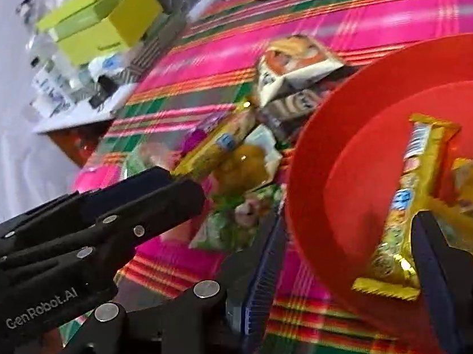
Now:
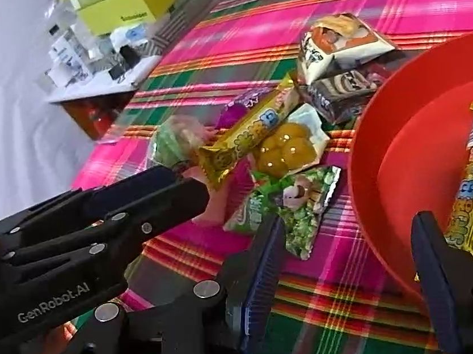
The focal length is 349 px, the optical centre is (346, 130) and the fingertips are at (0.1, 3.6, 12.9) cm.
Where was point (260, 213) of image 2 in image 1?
[217, 230]
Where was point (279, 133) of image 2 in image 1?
[237, 155]
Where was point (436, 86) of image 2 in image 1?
[381, 100]
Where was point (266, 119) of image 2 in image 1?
[223, 143]
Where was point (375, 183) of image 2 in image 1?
[321, 198]
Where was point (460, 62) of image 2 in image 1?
[403, 74]
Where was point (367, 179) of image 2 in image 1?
[310, 195]
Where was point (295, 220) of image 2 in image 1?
[249, 235]
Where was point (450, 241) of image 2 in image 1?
[386, 250]
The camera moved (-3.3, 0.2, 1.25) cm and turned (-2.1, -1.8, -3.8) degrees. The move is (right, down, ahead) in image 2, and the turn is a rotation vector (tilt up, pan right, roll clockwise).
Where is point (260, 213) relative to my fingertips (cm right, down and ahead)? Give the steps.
Match in image 1: (217, 230)
Lens distortion: too large to triangulate
Estimated depth ≈ 23.2 cm
Right of the camera ≈ -5.9 cm
Down from the camera ≈ 5.8 cm
From the fingertips = (right, down, depth) − fingertips = (-5.9, 5.8, 23.2) − (0.1, 3.6, 12.9) = (-6.0, 2.2, 10.3) cm
Between the fingers? no
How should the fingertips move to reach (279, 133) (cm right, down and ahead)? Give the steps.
Match in image 1: (237, 155)
Lens distortion: too large to triangulate
Estimated depth ≈ 29.1 cm
Right of the camera = (x − centre x) × depth / focal length = (279 − 346) × 29.1 / 349 = -5.6 cm
Down from the camera = (y − centre y) × depth / focal length = (133 − 130) × 29.1 / 349 = 0.3 cm
From the fingertips = (right, down, depth) − fingertips = (-5.6, 0.3, 29.1) − (0.1, 3.6, 12.9) = (-5.7, -3.3, 16.2) cm
Between the fingers? no
